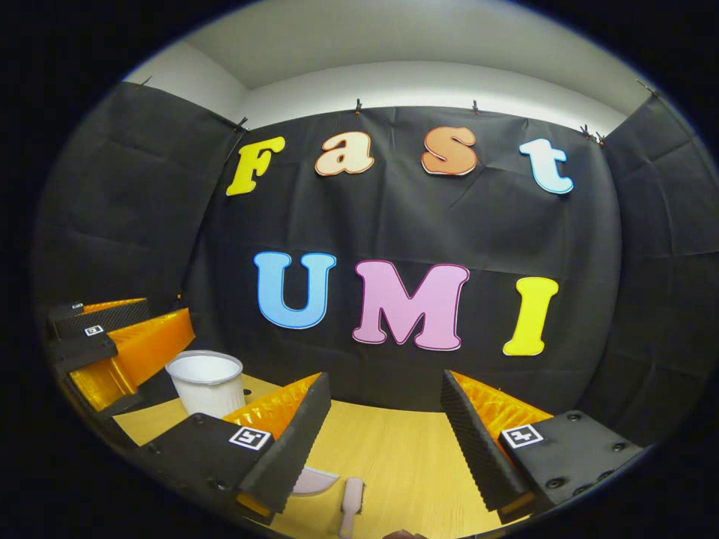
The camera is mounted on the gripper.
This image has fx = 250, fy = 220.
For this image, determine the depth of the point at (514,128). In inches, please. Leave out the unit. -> 19.1
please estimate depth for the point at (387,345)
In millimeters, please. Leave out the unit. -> 592
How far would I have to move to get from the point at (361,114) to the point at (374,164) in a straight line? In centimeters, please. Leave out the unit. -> 23.2
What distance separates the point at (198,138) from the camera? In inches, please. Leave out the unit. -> 30.3
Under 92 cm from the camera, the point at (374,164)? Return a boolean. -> True
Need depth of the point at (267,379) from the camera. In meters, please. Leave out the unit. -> 0.724
